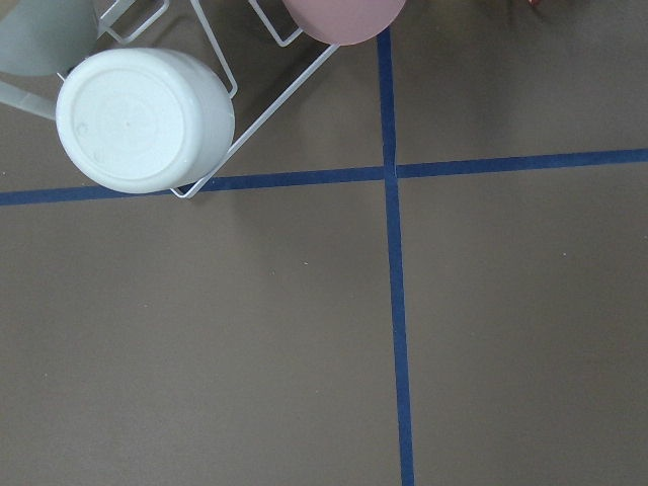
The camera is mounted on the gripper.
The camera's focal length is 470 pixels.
camera range to the surface at (449, 465) - 36.6 cm.
the surface at (108, 95) distance from viewpoint - 18.4 cm.
the cup rack near (269, 113) z-depth - 33.9 cm.
